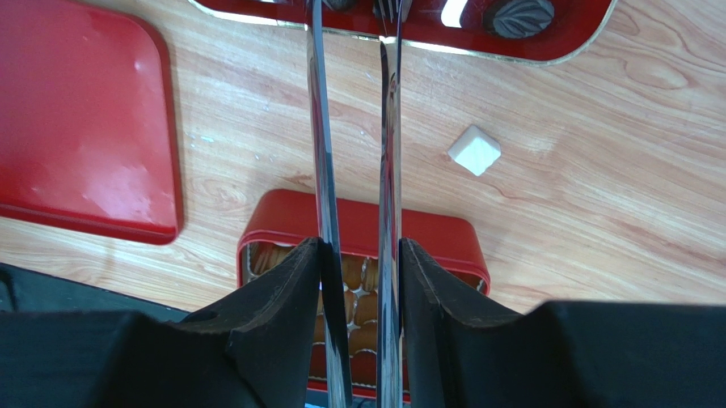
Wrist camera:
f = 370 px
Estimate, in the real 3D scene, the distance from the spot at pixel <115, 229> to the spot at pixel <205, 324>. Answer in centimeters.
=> 32.0 cm
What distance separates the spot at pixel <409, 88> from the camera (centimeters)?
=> 24.2 cm
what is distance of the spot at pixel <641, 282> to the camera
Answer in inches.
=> 12.9 in
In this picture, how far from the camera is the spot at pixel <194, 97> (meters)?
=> 0.254 m
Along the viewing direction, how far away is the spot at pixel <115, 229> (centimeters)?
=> 32.4 cm
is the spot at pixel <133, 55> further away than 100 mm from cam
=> Yep
